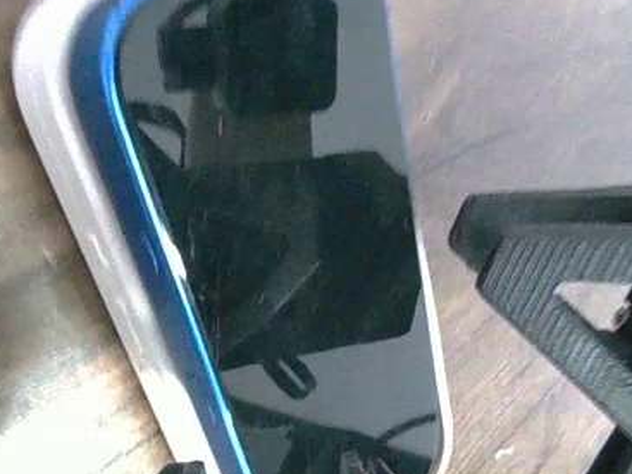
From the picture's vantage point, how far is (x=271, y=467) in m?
0.11

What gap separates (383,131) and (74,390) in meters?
0.07

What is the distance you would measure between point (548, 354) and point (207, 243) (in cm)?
8.0

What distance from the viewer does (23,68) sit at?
0.09 metres

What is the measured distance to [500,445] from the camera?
0.835ft

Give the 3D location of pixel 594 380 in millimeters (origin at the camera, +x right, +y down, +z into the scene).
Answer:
(56, 29, 139)

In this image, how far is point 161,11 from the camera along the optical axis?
84 millimetres

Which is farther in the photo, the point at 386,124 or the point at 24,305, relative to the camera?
the point at 386,124

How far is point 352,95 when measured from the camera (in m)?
0.12

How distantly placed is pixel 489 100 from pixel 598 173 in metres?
0.11

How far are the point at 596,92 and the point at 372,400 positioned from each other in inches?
7.92

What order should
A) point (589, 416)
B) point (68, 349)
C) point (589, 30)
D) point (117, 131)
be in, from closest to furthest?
1. point (117, 131)
2. point (68, 349)
3. point (589, 30)
4. point (589, 416)

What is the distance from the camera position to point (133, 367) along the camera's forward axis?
0.380ft

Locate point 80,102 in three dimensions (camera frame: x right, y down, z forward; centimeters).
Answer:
(-3.0, -1.7, 8.3)

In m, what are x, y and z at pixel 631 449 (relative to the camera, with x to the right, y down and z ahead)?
(0.186, 0.125, 0.406)

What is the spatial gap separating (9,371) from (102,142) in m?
0.04

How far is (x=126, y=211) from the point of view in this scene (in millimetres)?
89

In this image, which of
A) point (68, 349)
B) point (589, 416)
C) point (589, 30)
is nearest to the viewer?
point (68, 349)

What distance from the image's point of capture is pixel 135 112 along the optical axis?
0.273ft

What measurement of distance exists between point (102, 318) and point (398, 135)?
0.07 m

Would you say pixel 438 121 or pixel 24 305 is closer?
pixel 24 305

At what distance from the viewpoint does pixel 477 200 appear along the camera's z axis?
6.70 inches

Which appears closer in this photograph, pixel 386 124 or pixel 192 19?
pixel 192 19
